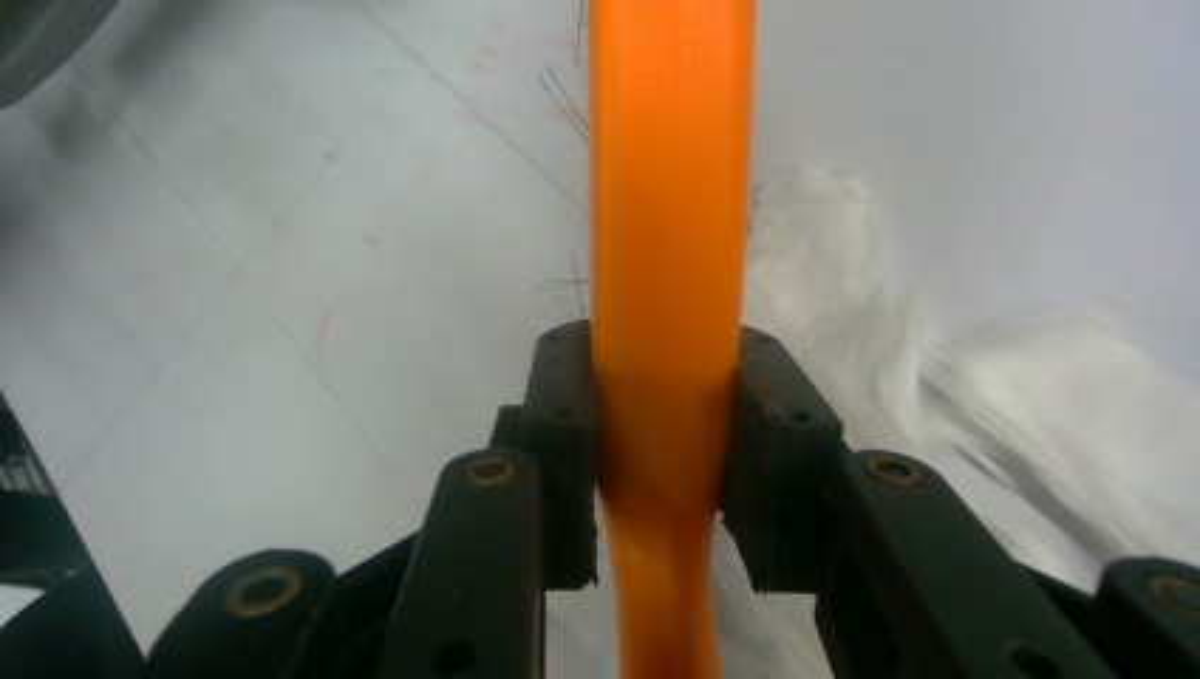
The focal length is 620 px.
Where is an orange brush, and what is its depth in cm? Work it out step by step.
Location: (666, 213)
Endpoints: (592, 339), (737, 339)
Apparent span = 737 - 592 = 145 px
Actual span ≈ 2.1 cm
Distance from the camera = focal length * actual span / apparent span = 620 * 2.1 / 145 = 9.0 cm
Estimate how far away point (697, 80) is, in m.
0.08
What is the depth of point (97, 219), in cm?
22.7
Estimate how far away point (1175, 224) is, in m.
0.12
